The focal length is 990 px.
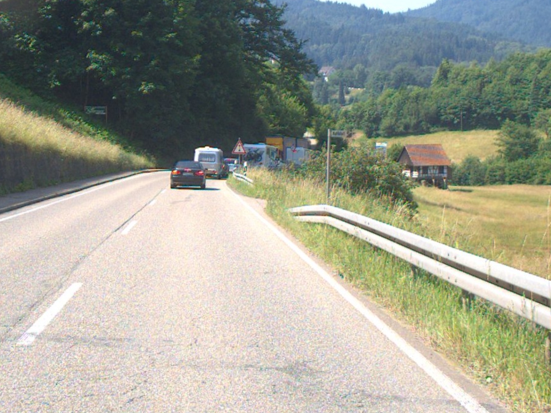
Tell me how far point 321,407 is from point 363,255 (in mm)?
6509

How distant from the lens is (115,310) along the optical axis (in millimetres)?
10157

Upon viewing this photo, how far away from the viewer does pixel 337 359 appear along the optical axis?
7953 millimetres

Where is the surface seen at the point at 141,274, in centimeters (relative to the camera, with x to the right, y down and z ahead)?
(-180, 87, 1330)

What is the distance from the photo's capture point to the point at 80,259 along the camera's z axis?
1499 cm

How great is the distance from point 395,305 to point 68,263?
18.6ft

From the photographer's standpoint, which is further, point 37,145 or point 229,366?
point 37,145

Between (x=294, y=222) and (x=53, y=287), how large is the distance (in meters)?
10.2

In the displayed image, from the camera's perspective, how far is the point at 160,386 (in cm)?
685

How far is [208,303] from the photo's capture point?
10807 mm

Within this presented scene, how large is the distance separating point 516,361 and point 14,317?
15.5ft

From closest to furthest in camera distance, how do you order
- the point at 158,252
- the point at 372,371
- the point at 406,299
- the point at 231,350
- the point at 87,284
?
the point at 372,371, the point at 231,350, the point at 406,299, the point at 87,284, the point at 158,252

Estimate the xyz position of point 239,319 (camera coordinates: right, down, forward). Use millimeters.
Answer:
(-354, 1052, 9774)

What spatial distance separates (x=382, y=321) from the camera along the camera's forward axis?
9.92m

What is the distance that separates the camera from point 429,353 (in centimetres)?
835

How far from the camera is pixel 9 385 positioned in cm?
663

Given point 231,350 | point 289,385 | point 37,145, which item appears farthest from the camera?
point 37,145

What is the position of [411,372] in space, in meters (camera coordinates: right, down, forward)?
(0.99, 1.16, 7.55)

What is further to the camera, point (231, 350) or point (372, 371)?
point (231, 350)

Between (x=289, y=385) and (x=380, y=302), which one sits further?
(x=380, y=302)

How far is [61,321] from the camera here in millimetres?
9272

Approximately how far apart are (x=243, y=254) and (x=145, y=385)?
9.31 meters

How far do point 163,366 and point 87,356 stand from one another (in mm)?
722
